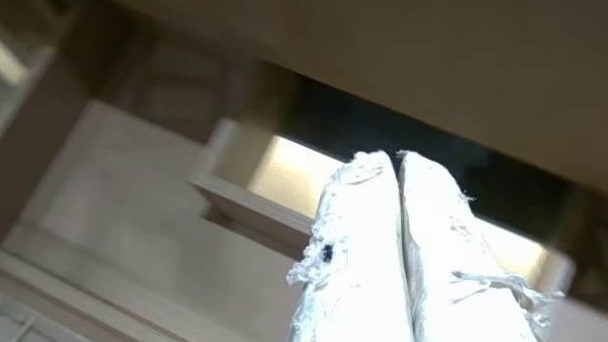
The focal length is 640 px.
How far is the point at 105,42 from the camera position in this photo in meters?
0.875

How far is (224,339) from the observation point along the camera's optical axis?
2.483 ft

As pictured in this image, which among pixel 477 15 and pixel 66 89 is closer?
pixel 477 15

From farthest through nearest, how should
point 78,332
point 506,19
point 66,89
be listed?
point 66,89 → point 78,332 → point 506,19

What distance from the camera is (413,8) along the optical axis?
0.500 meters

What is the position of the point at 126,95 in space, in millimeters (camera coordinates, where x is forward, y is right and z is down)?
(888, -238, -100)

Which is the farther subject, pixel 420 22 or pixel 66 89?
pixel 66 89

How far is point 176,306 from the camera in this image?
77.7cm

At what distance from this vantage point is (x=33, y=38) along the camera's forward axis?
0.898m

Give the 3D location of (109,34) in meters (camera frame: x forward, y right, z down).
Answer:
(0.877, -0.255, -0.178)

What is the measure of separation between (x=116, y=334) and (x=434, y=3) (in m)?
0.435

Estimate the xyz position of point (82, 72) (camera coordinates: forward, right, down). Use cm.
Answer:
(85.8, -28.5, -12.6)

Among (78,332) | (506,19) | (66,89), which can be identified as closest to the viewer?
(506,19)

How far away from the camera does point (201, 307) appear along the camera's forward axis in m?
0.773

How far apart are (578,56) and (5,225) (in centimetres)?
70.1

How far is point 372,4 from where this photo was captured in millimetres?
523

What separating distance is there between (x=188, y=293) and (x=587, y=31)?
54.0 centimetres

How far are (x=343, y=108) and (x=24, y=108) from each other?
396 millimetres

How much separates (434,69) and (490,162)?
305mm

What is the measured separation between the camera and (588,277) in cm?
74.2

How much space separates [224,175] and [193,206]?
96 mm

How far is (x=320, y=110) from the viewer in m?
0.881

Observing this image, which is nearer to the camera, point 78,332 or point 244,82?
point 78,332
